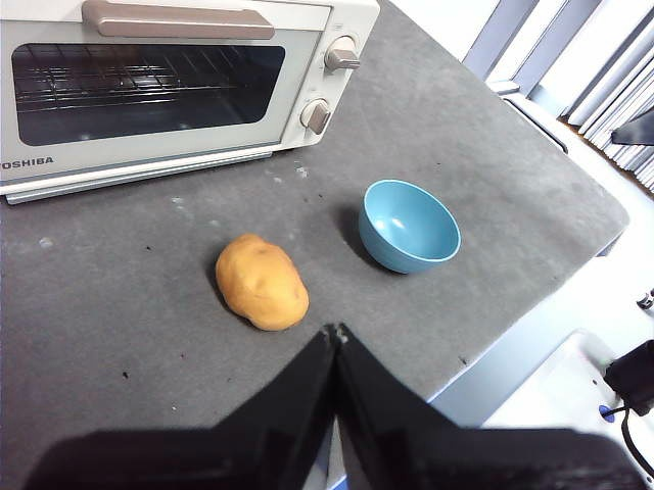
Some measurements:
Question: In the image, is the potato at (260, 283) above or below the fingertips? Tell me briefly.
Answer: In the image, the potato at (260, 283) is above the fingertips.

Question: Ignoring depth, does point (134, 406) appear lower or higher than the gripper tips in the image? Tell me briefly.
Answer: Point (134, 406) is lower in the image.

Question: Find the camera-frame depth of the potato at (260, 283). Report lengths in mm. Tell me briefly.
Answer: About 387 millimetres.

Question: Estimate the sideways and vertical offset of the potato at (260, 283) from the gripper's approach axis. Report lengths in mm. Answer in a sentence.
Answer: Move the gripper 63 millimetres to the left and 94 millimetres down.

